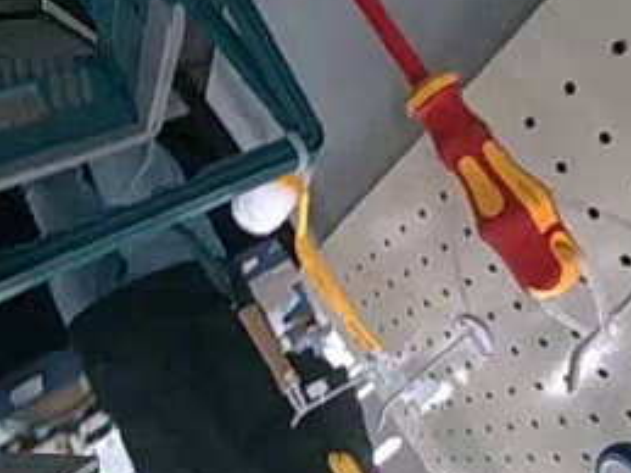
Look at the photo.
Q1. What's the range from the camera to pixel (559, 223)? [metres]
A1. Approximately 0.197 m.

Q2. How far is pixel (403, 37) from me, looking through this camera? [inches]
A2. Approximately 8.7 in.

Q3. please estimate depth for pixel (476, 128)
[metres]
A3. Approximately 0.204 m.

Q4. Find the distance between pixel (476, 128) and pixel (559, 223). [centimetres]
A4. Approximately 4.9 cm.

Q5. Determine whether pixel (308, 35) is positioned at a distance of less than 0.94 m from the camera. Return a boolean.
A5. True

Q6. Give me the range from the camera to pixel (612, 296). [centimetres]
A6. Approximately 27.1 cm.

